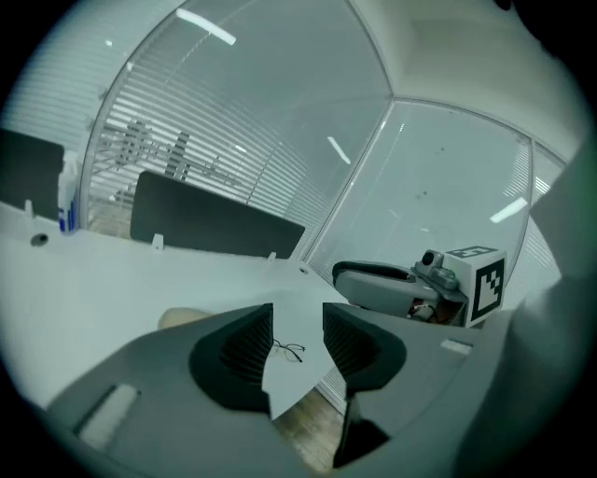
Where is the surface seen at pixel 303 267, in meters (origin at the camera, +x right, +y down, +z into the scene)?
(0.033, 0.199, 0.907)

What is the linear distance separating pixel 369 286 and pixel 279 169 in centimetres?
59.0

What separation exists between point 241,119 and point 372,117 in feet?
2.92

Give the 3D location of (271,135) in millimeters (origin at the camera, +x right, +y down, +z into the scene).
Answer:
(-104, -397, 479)

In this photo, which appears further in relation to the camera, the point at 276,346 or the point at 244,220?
the point at 244,220

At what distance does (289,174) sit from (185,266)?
56.7 centimetres

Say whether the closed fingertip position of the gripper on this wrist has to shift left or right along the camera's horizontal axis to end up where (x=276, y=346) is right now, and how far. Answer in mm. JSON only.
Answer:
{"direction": "left", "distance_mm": 69}

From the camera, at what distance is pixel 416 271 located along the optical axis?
0.480ft

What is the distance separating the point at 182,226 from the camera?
1.343 ft

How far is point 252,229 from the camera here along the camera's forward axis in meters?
0.60

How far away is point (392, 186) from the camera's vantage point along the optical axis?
742mm

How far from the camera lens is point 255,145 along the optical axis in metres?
0.46

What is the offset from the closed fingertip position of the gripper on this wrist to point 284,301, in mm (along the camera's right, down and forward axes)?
(-62, 200, 418)

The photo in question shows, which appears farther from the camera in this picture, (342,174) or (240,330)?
(342,174)

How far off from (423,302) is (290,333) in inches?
16.19

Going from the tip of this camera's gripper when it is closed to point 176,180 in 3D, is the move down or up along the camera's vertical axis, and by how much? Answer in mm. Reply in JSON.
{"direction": "up", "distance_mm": 226}

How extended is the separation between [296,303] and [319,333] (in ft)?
0.49

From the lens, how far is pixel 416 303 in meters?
0.10

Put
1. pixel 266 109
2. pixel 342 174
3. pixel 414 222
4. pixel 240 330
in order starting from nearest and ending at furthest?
pixel 240 330 → pixel 266 109 → pixel 414 222 → pixel 342 174

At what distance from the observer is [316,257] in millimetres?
1023

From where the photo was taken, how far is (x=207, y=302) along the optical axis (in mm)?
341

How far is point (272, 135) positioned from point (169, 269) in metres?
0.60

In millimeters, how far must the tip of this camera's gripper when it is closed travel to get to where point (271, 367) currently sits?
314

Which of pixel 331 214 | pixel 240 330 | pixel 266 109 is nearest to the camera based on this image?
pixel 240 330

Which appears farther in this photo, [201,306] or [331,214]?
[331,214]

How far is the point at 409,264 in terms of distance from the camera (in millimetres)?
630

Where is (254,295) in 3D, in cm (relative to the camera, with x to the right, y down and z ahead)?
(-15.8, 20.8, 47.0)
